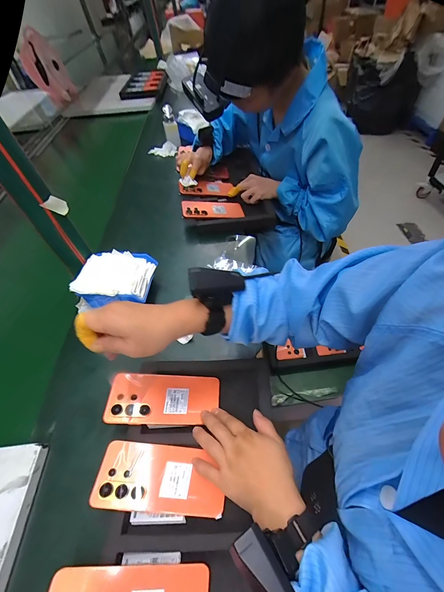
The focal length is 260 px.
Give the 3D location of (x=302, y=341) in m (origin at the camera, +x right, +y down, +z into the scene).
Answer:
(0.126, 0.072, 0.387)

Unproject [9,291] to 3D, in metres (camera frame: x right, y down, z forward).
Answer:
(-0.583, -0.005, 0.801)

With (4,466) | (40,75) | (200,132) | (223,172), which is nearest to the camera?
(4,466)

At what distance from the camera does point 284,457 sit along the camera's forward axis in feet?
1.040

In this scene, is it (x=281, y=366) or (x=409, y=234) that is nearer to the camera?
(x=281, y=366)

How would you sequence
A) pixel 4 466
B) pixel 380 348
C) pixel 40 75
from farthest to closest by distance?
1. pixel 40 75
2. pixel 4 466
3. pixel 380 348

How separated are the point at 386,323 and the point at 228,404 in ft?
0.955

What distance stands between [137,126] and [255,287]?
4.830 feet

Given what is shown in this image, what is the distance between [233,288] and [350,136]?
569mm

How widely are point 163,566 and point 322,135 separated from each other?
0.799 metres

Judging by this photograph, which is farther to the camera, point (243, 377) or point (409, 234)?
point (409, 234)

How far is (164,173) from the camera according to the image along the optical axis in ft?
2.980

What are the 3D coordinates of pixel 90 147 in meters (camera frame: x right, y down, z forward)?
(-0.687, -0.783, 1.555)

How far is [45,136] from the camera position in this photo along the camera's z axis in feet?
4.114

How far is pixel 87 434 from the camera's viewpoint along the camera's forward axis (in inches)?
16.97

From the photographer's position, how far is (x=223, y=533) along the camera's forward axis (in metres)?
0.306

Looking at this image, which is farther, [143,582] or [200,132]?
[200,132]

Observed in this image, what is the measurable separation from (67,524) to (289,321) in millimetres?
401

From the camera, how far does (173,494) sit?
0.337 m

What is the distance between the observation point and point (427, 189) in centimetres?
167.9

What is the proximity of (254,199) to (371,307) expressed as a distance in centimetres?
57.7

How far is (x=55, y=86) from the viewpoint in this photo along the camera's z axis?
129.2 centimetres

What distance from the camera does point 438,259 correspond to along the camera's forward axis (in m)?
0.210
